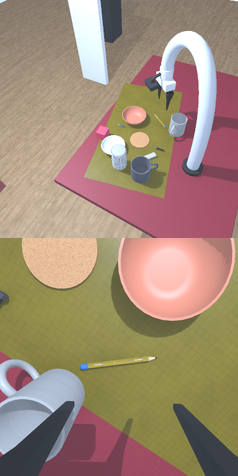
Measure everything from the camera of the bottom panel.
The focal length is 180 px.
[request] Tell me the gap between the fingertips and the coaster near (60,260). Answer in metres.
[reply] I'd put it at 0.204 metres.
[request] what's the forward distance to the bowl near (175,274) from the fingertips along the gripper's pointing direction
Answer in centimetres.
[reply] Estimated 11.7 centimetres.
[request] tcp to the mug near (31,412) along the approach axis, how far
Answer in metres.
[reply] 0.094 metres forward.
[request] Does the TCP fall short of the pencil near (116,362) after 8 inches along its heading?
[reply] no
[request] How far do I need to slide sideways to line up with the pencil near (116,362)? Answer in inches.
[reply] It comes to 0.4 inches to the left.
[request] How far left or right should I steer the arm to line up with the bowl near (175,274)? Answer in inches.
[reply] Should be 2.6 inches to the right.
